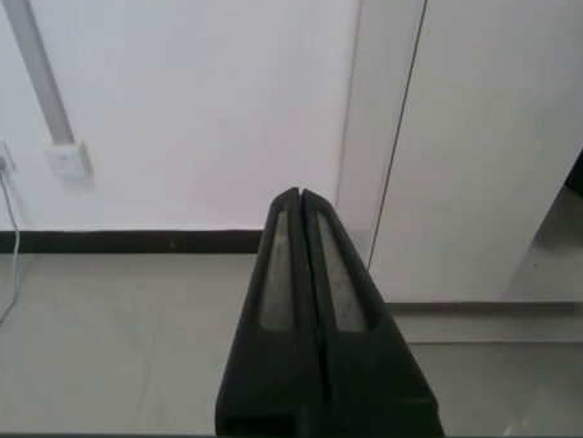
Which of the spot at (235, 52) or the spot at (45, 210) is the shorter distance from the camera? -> spot at (235, 52)
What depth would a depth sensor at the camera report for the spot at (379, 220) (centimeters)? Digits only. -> 66.8
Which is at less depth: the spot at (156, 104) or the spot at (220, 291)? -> spot at (156, 104)
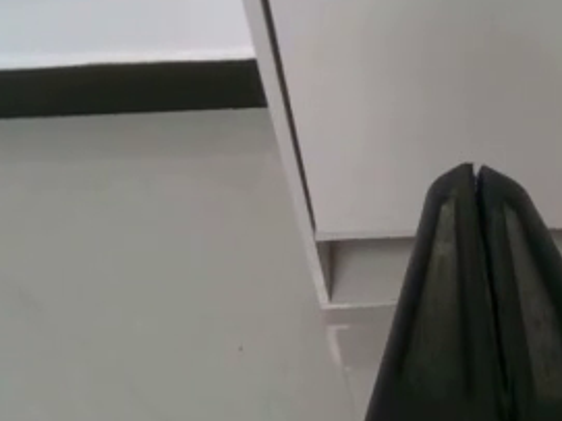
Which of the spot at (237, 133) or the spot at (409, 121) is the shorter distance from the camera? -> spot at (409, 121)
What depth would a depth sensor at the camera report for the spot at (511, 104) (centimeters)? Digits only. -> 42.1
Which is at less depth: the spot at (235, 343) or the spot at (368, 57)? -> spot at (368, 57)
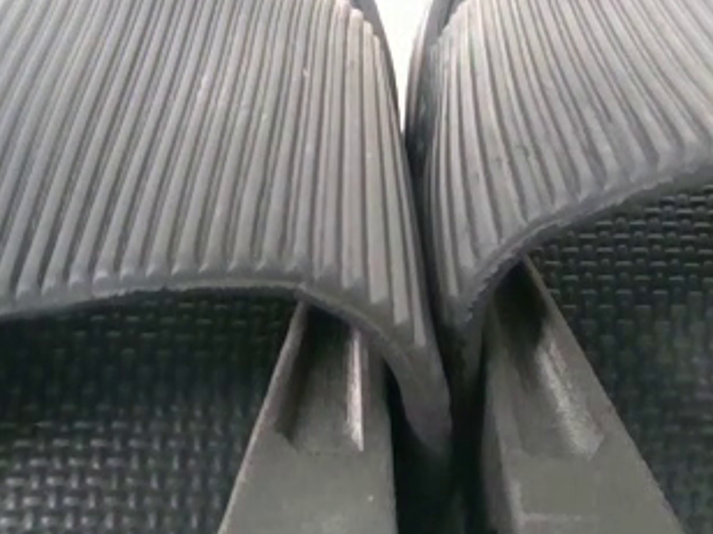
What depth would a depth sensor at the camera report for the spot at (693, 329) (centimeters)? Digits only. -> 9.9
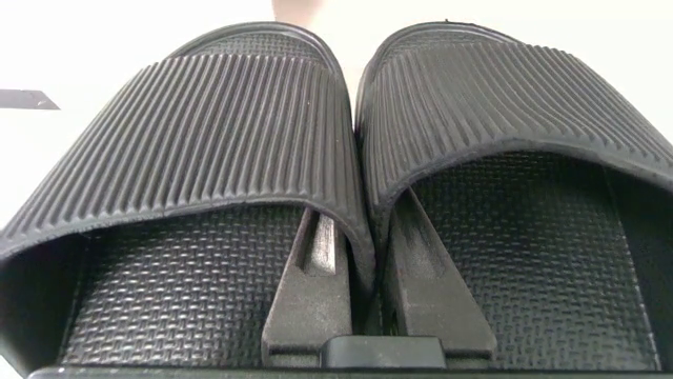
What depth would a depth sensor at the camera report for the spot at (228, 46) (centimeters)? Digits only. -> 13.0
